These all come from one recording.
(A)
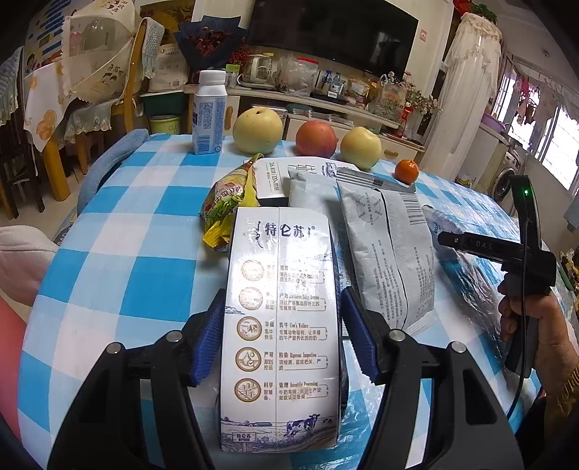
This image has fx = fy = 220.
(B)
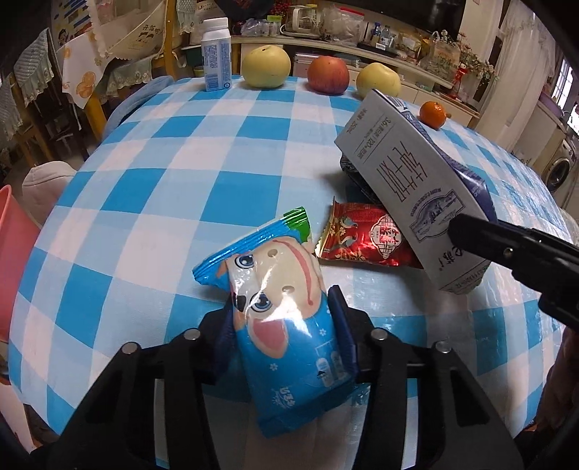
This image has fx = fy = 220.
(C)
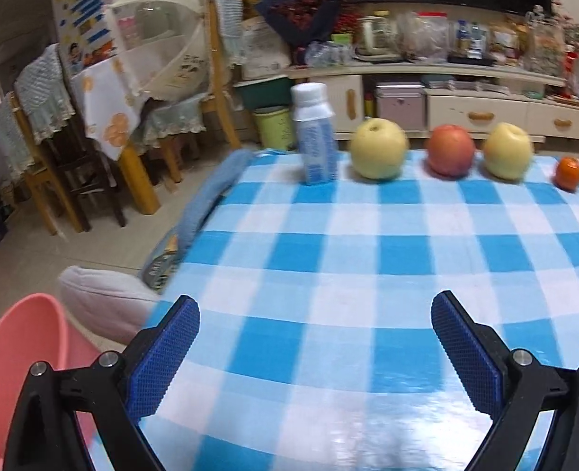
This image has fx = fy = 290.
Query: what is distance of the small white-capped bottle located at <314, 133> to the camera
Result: Around 0.349 m.
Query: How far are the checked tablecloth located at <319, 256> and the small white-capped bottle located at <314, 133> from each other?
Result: Around 0.159 m.
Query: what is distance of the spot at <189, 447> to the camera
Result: Around 0.167 m.
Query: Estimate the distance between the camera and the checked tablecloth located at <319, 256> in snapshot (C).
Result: Around 0.296 m.
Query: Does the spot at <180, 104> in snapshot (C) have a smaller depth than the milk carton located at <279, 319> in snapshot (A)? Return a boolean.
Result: False
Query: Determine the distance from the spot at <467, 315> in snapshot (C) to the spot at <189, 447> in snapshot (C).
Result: Around 0.208 m.
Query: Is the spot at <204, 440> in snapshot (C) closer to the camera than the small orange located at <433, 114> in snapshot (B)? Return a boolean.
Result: True
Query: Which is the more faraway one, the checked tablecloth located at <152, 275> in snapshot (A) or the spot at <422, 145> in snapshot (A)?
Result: The spot at <422, 145> in snapshot (A).
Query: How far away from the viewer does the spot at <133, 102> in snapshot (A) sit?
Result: Around 0.860 m.
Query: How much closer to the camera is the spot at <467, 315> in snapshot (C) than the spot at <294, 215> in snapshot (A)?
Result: 0.037 m.
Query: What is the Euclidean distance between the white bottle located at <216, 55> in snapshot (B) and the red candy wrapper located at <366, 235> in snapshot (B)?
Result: Around 0.347 m.
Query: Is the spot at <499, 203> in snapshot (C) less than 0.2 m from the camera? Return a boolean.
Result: False
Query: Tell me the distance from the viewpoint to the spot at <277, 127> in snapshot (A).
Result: Around 0.326 m.
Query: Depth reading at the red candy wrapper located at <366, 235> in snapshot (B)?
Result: Around 0.135 m.
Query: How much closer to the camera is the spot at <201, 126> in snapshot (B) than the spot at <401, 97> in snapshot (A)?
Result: 0.998 m.
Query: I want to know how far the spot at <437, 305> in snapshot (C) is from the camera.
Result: Around 0.103 m.
